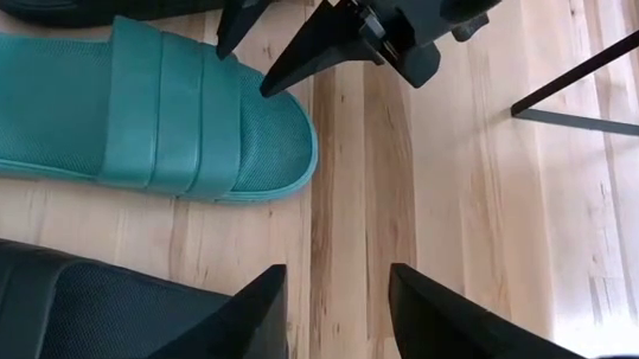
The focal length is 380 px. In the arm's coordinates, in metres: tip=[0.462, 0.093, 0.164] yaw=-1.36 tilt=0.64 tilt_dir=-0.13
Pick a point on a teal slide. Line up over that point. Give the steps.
Teal slide: pixel (125, 113)
Going straight down, the gripper lands at: (265, 296)
Offset right in the picture: about -0.087 m
Offset up in the picture: about 0.092 m
Picture right, in the arm's axes = (cos(yaw), sin(yaw)) = (cos(-1.36), sin(-1.36)) = (0.209, -0.978)
Picture up, in the arm's axes = (-sin(yaw), cos(yaw)) = (0.978, 0.209)
Move = offset right * picture right + offset up * picture up = -0.087 * (0.209, -0.978) + 0.092 * (0.978, 0.209) = (0.072, 0.104) m
Goal = tip + move = (0.462, 0.093) + (0.072, 0.104) = (0.534, 0.197) m
Distance to move = sqrt(0.072^2 + 0.104^2) = 0.126 m
Lined up before the move (within 0.02 m)? 0.126 >= 0.02, so no
